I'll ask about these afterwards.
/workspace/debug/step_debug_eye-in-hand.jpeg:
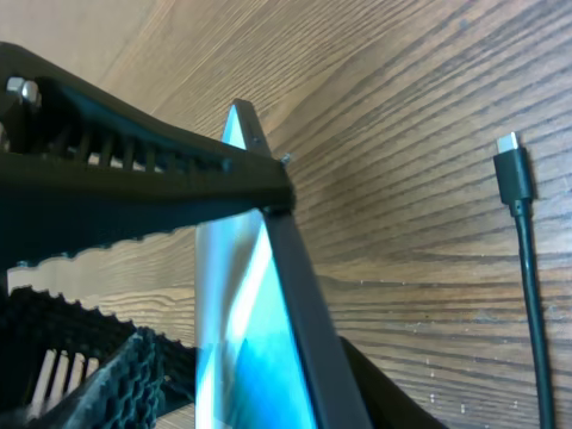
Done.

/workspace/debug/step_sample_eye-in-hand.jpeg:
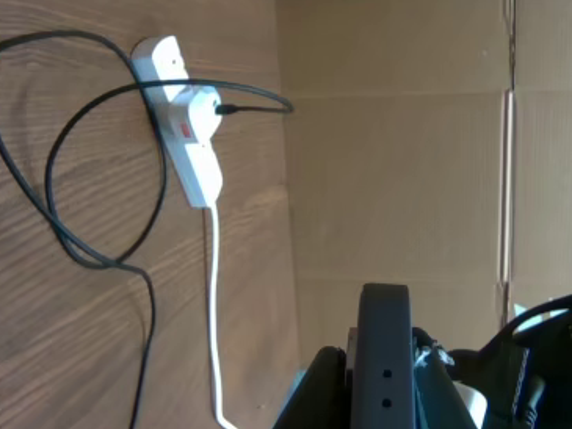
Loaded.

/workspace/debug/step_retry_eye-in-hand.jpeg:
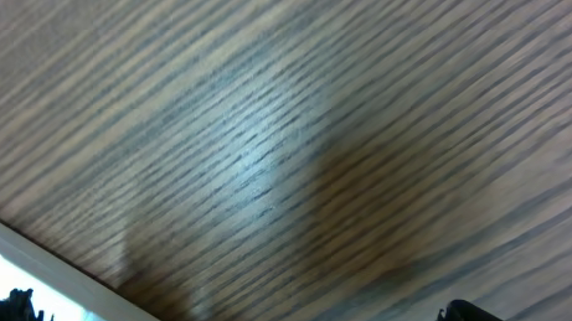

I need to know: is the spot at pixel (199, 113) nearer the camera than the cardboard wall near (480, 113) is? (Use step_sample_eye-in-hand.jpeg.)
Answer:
Yes.
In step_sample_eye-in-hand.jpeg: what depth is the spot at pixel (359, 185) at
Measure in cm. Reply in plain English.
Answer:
About 103.2 cm.
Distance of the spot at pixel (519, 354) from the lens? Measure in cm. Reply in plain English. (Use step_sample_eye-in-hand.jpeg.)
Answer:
About 25.2 cm.
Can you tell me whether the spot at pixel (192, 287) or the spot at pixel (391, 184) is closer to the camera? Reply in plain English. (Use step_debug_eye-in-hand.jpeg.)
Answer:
Should be the spot at pixel (391, 184).
